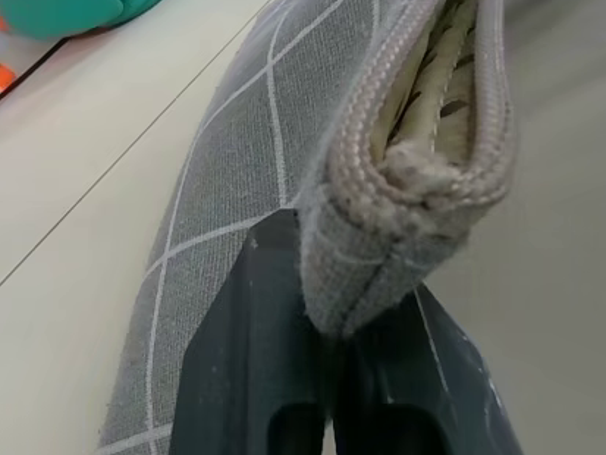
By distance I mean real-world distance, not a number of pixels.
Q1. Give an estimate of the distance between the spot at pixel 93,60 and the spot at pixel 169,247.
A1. I'd say 322 mm.

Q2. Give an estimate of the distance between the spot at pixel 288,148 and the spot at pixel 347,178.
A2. I'd say 82 mm.

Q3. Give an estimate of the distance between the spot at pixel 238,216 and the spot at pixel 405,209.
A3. I'd say 82 mm.

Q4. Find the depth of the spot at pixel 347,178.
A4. Its depth is about 58 mm.

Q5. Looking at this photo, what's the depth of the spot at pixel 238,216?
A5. Estimated at 135 mm.

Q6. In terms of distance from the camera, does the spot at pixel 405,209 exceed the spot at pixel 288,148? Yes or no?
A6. no

